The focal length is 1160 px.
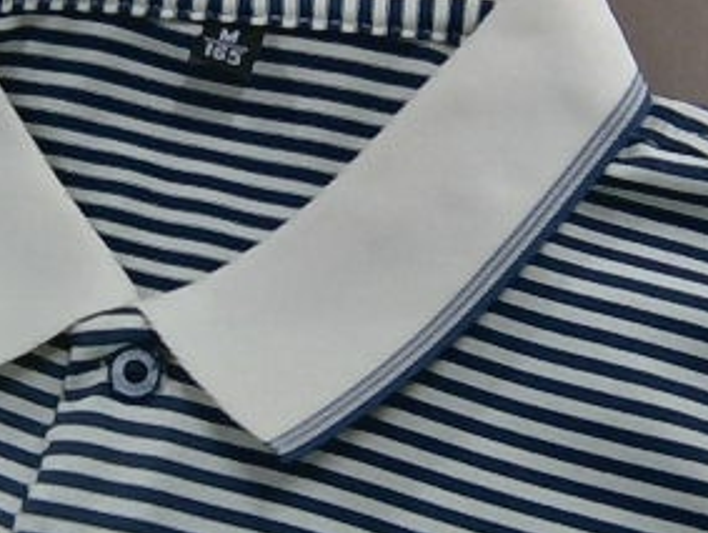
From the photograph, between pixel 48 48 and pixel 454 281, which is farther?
pixel 48 48

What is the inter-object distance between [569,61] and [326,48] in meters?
0.05

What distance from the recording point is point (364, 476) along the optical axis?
23.3cm

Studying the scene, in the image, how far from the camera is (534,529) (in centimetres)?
22.7

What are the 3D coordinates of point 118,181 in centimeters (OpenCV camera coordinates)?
(-5.3, -1.9, 25.9)

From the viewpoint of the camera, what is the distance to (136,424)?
9.30 inches

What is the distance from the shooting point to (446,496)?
0.23 meters

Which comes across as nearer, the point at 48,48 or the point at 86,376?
the point at 86,376

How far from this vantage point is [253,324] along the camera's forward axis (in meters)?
0.24

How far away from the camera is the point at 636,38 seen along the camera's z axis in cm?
26.4

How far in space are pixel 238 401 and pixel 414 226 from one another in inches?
2.02

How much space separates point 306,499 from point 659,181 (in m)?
0.10

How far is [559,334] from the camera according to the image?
9.38 inches

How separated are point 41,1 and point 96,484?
11.2 cm

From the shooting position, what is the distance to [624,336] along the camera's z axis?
237 mm

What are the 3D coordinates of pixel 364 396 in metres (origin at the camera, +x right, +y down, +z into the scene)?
(0.002, 0.026, 0.229)

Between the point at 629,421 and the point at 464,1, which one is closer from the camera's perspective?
the point at 629,421

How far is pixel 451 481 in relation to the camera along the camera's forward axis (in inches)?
9.11

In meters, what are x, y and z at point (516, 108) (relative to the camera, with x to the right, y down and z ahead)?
(0.034, -0.033, 0.245)

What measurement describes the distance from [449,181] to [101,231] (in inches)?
3.07

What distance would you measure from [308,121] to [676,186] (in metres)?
0.08
